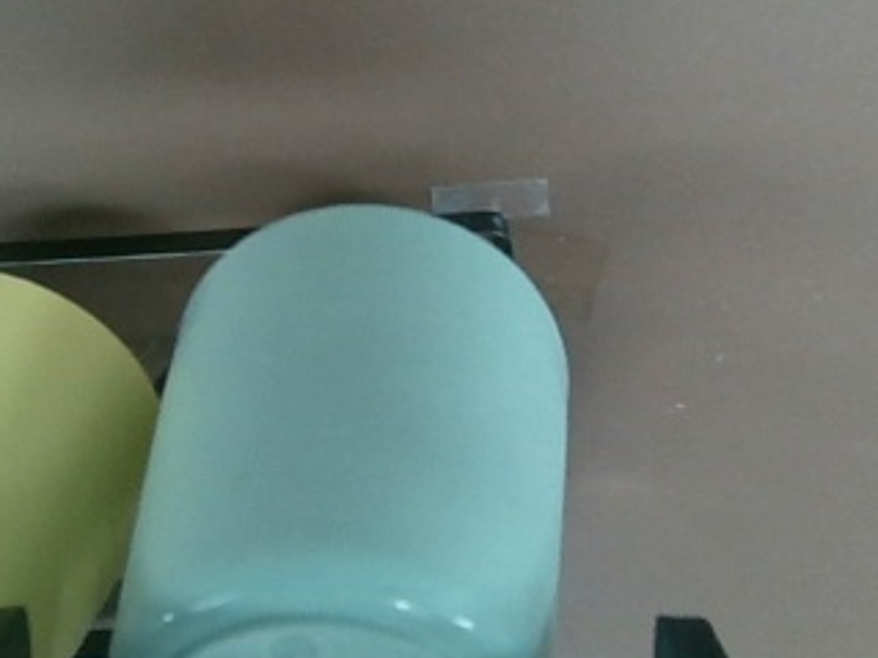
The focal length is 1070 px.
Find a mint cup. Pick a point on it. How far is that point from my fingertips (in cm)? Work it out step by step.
Where the fingertips would meet: at (352, 639), depth ≈ 16.4 cm
Mint cup: at (348, 540), depth ≈ 13.4 cm
Ahead = object depth - fingertip depth = 13.4 - 16.4 = -3.0 cm
Right of the fingertips ≈ 0.1 cm
Down from the fingertips ≈ -2.3 cm
Total distance = √(ahead² + right² + down²) = √((-3.0)² + 0.1² + (-2.3)²) = 3.8 cm
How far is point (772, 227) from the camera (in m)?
0.282
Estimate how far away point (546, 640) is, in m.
0.143
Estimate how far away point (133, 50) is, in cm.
26.6
